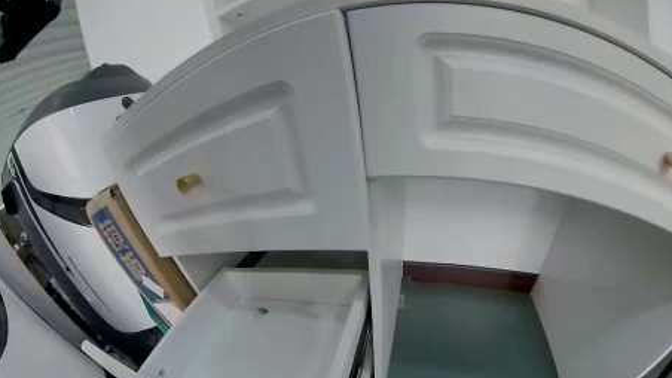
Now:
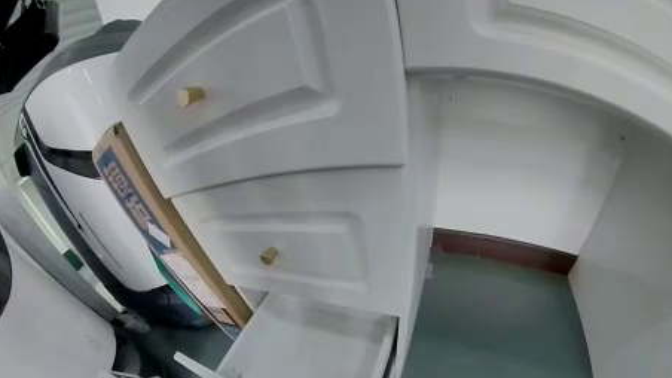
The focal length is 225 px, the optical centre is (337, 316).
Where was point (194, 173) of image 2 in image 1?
[190, 241]
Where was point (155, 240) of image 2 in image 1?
[148, 290]
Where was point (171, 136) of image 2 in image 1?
[169, 209]
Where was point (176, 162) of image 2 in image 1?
[173, 230]
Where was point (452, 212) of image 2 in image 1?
[420, 244]
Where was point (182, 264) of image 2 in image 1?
[174, 311]
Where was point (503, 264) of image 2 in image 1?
[469, 288]
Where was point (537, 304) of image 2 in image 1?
[502, 322]
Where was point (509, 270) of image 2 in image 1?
[475, 293]
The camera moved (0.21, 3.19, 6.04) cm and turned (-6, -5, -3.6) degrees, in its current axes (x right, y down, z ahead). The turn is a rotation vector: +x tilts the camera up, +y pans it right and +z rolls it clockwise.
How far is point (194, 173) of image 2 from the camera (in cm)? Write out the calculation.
Match in image 1: (190, 241)
Lens distortion: too large to triangulate
Estimated depth ≈ 23.5 cm
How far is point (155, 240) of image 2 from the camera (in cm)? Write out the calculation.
Match in image 1: (148, 290)
Lens distortion: too large to triangulate
Estimated depth ≈ 39.2 cm
